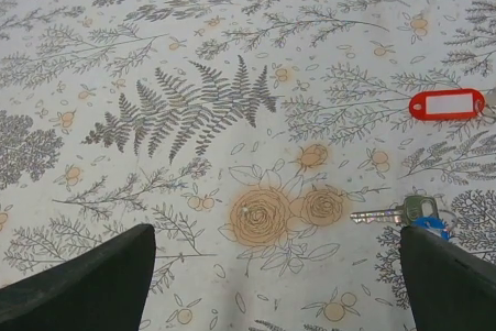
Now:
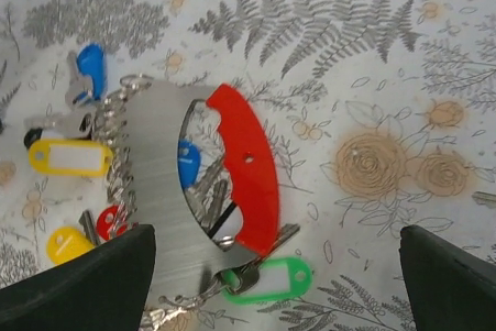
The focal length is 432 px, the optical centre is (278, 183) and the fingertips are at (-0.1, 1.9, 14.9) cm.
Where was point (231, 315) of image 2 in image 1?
out of view
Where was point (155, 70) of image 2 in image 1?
[57, 186]
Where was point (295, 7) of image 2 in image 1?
[170, 101]
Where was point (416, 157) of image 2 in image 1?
[297, 199]
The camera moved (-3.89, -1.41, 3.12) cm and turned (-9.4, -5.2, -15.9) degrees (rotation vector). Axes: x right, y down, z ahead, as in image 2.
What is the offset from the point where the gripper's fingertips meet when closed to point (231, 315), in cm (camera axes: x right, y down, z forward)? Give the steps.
Same point in image 1: out of view, so can't triangulate
Depth by eye ≈ 22.8 cm
Right of the camera = (x - centre x) × depth / focal length = (231 - 278) × 22.8 / 432 = -2.5 cm
Down from the camera = (y - centre y) × depth / focal length = (315 - 183) × 22.8 / 432 = 7.0 cm
Offset = (right, down, depth) - fingertips = (-2.5, 7.0, 22.8) - (-0.1, 1.9, 14.9) = (-2.4, 5.1, 7.9) cm
If I closed now, would that point be between the fingertips? no
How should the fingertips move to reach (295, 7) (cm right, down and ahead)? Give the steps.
Same point in image 1: (170, 101)
Lens distortion: small
Without the rotation = (170, 101) rotated by (9.4, 5.2, 15.9) degrees = (243, 5)
Disparity in x = 243 - 295 = -52 px
Pixels from centre = 243 - 278 = -35 px
Depth = (focal length × move right - pixels from centre × move ahead) / disparity = (432 × (-3.89) - (-35) × 3.12) / (-52) = (-1680.48 - (-109.2)) / (-52) = -1571.28 / (-52) = 30.2 cm
Right of the camera = (x - centre x) × depth / focal length = (295 - 278) × 30.2 / 432 = 1.2 cm
Down from the camera = (y - centre y) × depth / focal length = (7 - 183) × 30.2 / 432 = -12.3 cm
Offset = (right, down, depth) - fingertips = (1.2, -12.3, 30.2) - (-0.1, 1.9, 14.9) = (1.3, -14.2, 15.3) cm
If I closed now, would that point be between the fingertips? no
